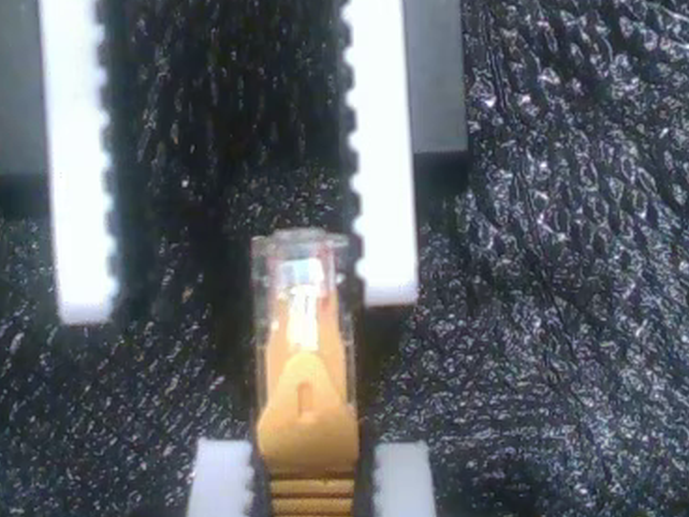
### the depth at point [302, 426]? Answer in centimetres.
12.3

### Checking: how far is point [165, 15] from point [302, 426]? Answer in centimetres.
31.3

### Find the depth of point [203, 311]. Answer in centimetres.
37.4

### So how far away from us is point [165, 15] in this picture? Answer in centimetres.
41.1

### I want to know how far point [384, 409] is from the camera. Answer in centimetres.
35.8

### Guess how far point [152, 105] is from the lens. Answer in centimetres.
40.0

